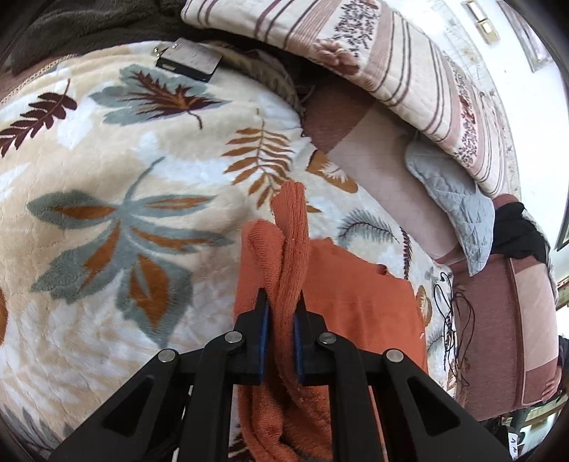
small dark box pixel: (189, 60)
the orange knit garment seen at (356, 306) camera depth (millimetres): 255
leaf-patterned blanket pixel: (107, 178)
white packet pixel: No white packet in view
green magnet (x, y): Not in the image
